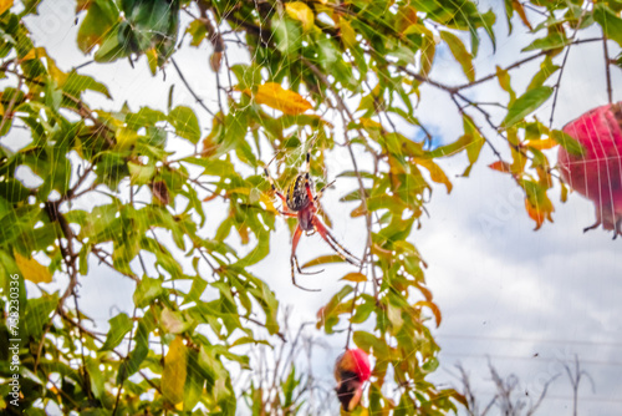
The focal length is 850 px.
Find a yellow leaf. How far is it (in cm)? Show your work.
Pixel: (280, 99)
Endpoints: (244, 90), (310, 108)
Apparent span = √((310 - 244)² + (108 - 90)²) = 68 px
Real span ≈ 6.0 cm
Distance from the camera = focal length · real span / apparent span = 850 · 6.0 / 68 = 75.0 cm
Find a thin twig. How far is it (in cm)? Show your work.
Pixel: (607, 71)
Endpoints: (602, 36), (612, 101)
Apparent span = √((612 - 602)² + (101 - 36)²) = 66 px
Real span ≈ 4.3 cm
Distance from the camera = focal length · real span / apparent span = 850 · 4.3 / 66 = 55.4 cm
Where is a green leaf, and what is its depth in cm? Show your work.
Pixel: (526, 105)
Endpoints: (501, 125), (550, 87)
Apparent span = √((550 - 501)² + (125 - 87)²) = 62 px
Real span ≈ 4.5 cm
Distance from the camera = focal length · real span / apparent span = 850 · 4.5 / 62 = 61.7 cm
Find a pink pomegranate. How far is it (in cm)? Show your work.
Pixel: (351, 376)
Endpoints: (346, 411), (356, 349)
Apparent span = √((356 - 346)² + (411 - 349)²) = 63 px
Real span ≈ 5.2 cm
Distance from the camera = focal length · real span / apparent span = 850 · 5.2 / 63 = 70.2 cm
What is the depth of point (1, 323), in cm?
90.3
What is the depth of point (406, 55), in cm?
76.8
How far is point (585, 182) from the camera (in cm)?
54.2
